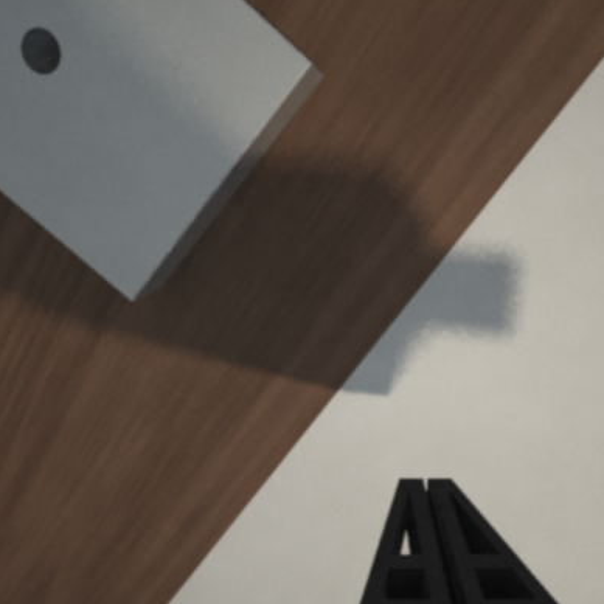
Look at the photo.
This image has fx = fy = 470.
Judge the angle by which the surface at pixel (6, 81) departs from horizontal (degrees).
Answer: 0°
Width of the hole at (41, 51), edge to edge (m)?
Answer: 0.010 m
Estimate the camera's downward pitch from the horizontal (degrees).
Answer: 69°
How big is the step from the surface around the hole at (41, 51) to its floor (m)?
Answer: 0.010 m
